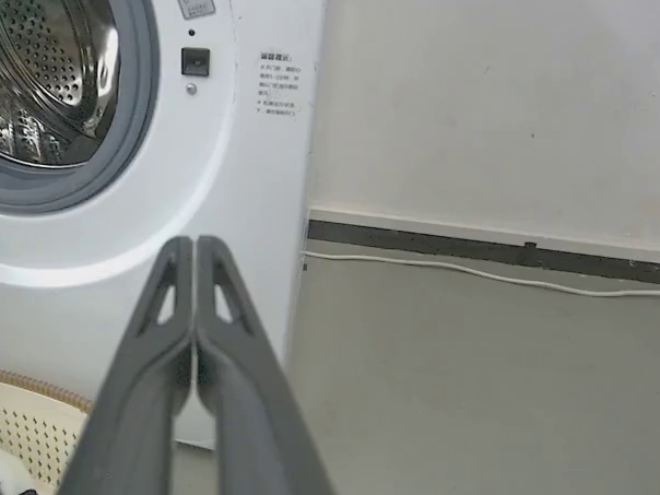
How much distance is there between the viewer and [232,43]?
392 mm

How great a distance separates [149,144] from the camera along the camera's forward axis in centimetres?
44.2

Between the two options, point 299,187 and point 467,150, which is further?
point 467,150

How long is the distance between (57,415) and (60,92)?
0.523 meters

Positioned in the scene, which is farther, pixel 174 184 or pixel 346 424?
pixel 346 424

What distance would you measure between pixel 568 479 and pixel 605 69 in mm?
584

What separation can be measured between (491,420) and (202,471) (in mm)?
390

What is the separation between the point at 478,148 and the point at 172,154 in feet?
2.162

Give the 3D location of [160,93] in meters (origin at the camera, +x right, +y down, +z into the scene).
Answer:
(-0.136, -0.127, 0.418)

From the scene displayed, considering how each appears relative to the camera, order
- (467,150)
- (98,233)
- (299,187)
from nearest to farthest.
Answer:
1. (299,187)
2. (98,233)
3. (467,150)

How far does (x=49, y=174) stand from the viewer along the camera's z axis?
1.663 ft

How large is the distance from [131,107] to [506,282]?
0.810 m

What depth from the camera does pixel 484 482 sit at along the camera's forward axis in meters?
0.711

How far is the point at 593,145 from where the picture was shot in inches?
38.44

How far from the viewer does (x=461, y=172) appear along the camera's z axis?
1007 millimetres

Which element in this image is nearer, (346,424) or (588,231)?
(346,424)

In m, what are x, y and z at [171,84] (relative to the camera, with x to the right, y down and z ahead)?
(-0.125, -0.132, 0.414)

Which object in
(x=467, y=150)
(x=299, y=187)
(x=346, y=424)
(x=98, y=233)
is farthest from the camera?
(x=467, y=150)

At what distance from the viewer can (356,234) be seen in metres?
1.085

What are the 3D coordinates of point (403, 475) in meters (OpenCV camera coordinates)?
(0.084, 0.273, 0.699)

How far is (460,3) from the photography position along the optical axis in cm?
85.7

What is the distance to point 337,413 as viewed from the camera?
0.759 metres

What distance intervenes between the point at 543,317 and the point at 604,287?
0.154 meters
